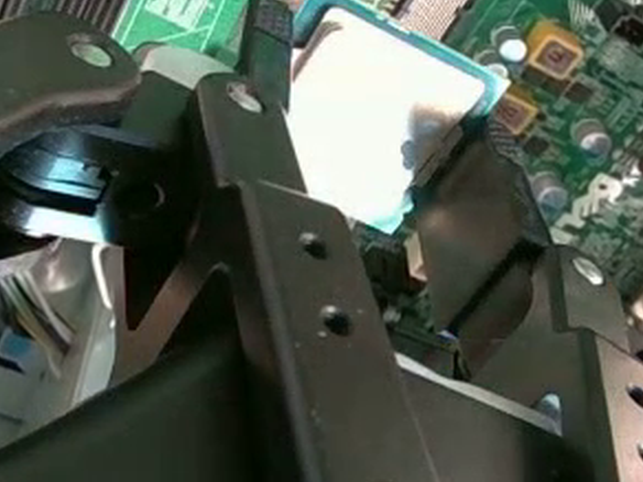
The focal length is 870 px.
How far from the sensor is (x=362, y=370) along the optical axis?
0.077 metres

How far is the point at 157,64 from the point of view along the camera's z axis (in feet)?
0.416

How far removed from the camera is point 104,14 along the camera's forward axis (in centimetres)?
19.8

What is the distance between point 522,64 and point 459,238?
83mm

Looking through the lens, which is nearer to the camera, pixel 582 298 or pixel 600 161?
pixel 582 298

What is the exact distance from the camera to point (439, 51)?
0.466ft

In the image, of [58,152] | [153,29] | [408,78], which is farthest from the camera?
[153,29]

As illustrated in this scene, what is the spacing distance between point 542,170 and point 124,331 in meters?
0.154

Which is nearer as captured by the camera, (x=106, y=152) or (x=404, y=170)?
(x=106, y=152)

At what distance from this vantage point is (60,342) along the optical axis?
0.826ft

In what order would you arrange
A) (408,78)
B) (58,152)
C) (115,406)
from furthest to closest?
1. (408,78)
2. (58,152)
3. (115,406)

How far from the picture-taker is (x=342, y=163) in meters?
0.153

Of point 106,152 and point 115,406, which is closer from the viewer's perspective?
point 115,406

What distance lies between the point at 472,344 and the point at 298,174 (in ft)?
0.149

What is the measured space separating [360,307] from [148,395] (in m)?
0.022

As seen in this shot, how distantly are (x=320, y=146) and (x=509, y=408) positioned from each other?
0.068m

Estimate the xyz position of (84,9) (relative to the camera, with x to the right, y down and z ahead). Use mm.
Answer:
(-55, -53, 197)

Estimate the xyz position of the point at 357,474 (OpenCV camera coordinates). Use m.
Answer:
(0.003, 0.017, 0.067)

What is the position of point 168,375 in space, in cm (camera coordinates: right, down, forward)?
(-1.3, 1.1, 7.6)

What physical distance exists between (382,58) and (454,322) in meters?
0.044

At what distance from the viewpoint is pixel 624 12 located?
0.640 feet

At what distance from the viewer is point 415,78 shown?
14.4cm

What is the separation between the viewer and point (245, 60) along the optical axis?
0.421 ft
